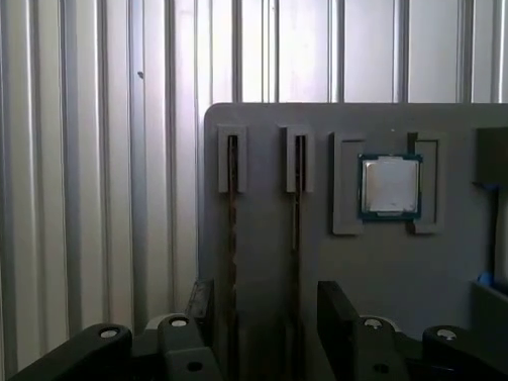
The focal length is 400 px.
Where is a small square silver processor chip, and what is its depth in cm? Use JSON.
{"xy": [391, 189], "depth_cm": 22.3}
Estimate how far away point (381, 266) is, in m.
0.237
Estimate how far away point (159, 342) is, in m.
0.105
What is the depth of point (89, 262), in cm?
24.0
